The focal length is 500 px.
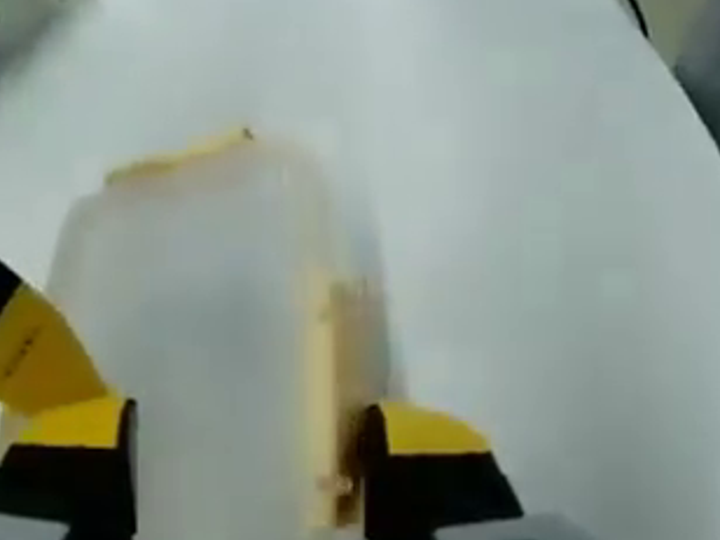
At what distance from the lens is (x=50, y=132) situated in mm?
339

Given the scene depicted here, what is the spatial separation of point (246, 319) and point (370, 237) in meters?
0.064

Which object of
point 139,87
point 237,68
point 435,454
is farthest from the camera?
point 139,87

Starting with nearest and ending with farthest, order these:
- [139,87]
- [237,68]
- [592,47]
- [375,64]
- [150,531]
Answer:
[150,531]
[592,47]
[375,64]
[237,68]
[139,87]

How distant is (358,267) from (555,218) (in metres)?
0.084

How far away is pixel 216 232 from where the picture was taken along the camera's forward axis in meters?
0.238

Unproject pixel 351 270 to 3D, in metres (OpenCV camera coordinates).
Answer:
(-0.003, 0.000, 0.208)

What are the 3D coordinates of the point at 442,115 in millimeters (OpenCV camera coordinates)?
(41, -71, 226)

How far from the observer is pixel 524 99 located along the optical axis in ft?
0.707

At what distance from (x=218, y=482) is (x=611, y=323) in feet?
0.528

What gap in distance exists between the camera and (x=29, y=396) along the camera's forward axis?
0.305ft

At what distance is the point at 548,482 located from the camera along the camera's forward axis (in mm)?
151

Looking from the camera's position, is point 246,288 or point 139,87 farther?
point 139,87

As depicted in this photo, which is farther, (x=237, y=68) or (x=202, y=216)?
(x=237, y=68)

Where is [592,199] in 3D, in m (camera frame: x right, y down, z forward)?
(0.097, -0.024, 0.187)

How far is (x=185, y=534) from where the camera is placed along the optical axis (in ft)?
0.573

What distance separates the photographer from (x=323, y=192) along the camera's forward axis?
0.748 feet

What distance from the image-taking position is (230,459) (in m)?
0.186

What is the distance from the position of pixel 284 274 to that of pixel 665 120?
0.189 metres

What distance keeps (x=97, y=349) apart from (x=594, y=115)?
0.268 metres

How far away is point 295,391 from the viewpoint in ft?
0.628

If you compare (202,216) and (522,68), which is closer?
(522,68)

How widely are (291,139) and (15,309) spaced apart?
18.3 cm
